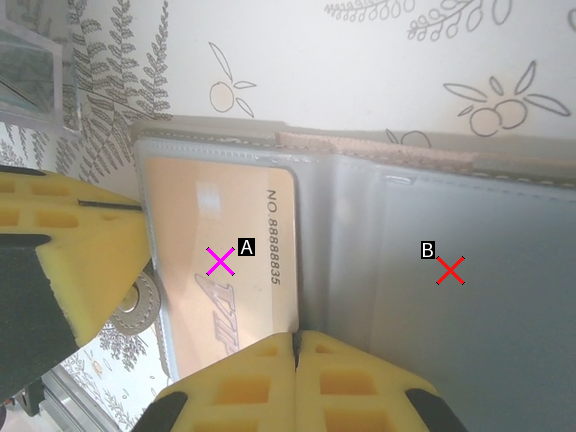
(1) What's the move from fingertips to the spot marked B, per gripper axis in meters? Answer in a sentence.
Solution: Your fingertips get to the spot marked B if you move the hand 0.031 m right, 0.032 m up and 0.011 m back.
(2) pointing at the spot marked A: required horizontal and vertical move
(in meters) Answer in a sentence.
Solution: Lining the jaws up with the spot marked A requires a translation of 0.021 m left and 0.018 m up.
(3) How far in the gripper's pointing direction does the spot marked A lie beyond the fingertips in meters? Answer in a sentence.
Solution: Along where the gripper points, the separation between its tips and the spot marked A is 0.016 m.
